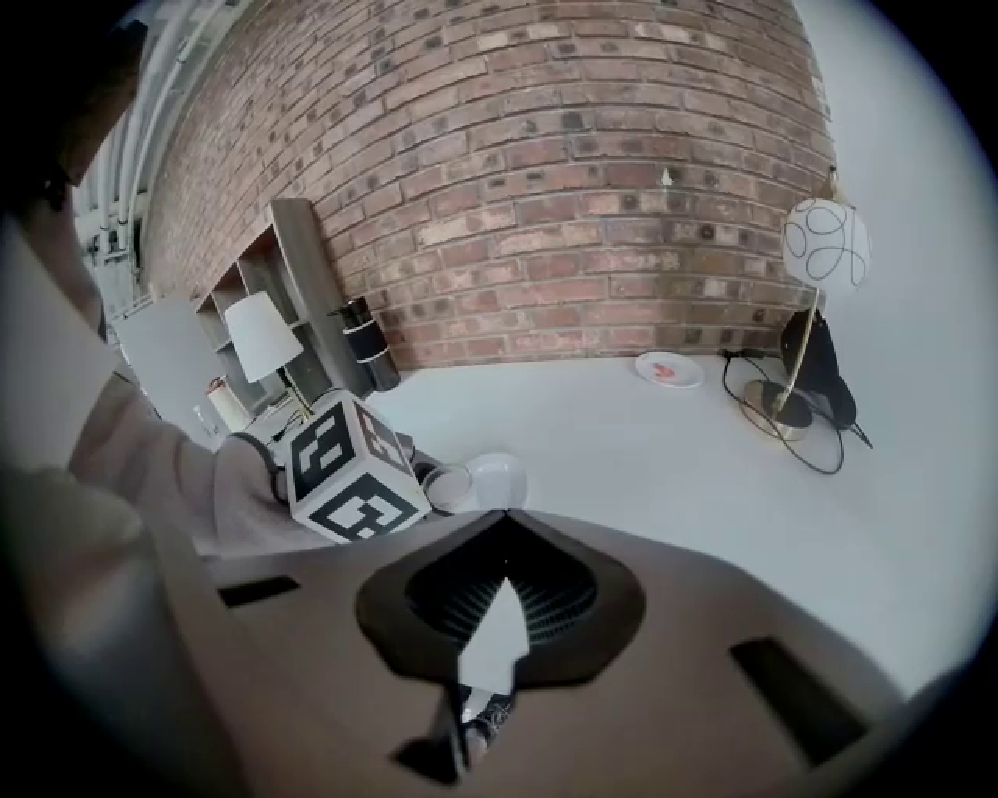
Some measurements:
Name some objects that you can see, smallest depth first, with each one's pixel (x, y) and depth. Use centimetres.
1. white plate: [499, 479], 32.8 cm
2. white plate: [660, 368], 46.8 cm
3. black cylindrical bottle: [367, 340], 52.5 cm

